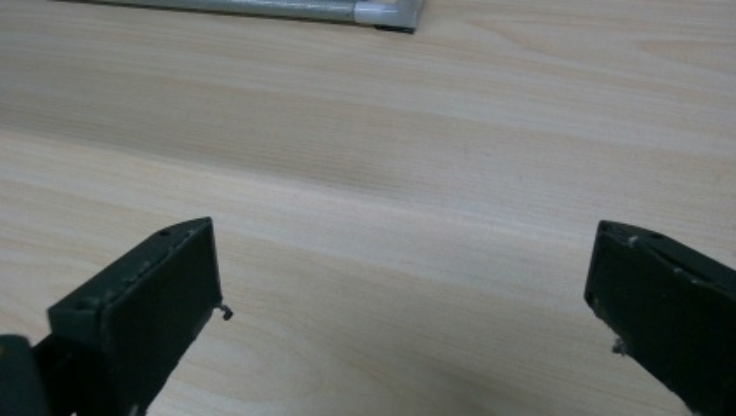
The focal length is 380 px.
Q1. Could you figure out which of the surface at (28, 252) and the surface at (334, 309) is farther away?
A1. The surface at (28, 252).

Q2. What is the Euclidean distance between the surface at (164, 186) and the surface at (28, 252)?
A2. 6.7 cm.

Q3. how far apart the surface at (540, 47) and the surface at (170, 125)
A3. 20.0 cm.

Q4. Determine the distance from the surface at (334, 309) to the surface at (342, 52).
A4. 14.1 cm.

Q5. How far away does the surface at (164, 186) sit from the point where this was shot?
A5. 18.3 cm.

